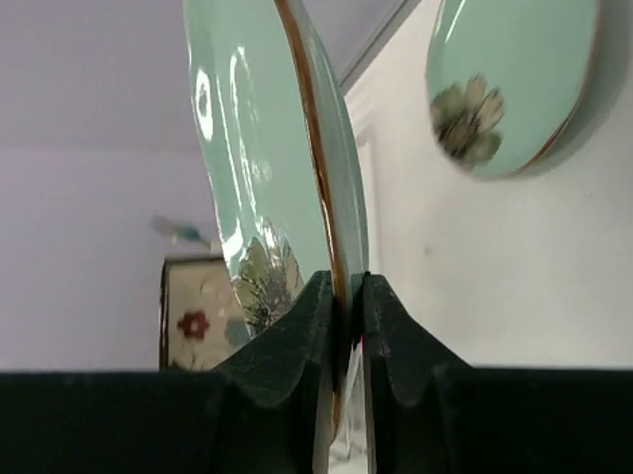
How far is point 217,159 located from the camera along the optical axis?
8.92 inches

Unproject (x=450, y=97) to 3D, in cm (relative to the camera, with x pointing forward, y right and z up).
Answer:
(45.6, 11.8, 12.3)

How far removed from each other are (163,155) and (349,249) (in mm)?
911

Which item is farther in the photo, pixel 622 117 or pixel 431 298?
pixel 431 298

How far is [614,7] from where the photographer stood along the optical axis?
305mm

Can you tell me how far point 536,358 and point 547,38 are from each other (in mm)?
224

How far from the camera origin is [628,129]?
297 millimetres

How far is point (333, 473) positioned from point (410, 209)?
16.29 inches

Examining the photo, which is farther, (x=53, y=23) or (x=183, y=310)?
(x=183, y=310)

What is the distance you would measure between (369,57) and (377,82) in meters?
0.048

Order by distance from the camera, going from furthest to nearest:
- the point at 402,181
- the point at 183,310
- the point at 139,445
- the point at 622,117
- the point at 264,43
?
1. the point at 183,310
2. the point at 402,181
3. the point at 622,117
4. the point at 264,43
5. the point at 139,445

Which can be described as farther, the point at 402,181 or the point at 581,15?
the point at 402,181

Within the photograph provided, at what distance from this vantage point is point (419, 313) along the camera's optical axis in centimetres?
52.9

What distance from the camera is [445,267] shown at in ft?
1.593

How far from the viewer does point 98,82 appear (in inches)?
28.60

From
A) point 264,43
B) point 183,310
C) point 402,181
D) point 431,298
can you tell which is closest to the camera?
point 264,43

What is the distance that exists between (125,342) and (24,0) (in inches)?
21.16

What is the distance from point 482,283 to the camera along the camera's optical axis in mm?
431

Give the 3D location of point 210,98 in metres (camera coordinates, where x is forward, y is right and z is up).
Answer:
(0.213, -0.042, 0.056)

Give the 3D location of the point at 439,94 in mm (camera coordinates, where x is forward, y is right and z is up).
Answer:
(466, 111, 128)

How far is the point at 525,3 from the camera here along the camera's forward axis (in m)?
0.367

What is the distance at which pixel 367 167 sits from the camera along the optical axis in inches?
25.67

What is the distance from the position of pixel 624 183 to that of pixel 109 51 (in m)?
0.596
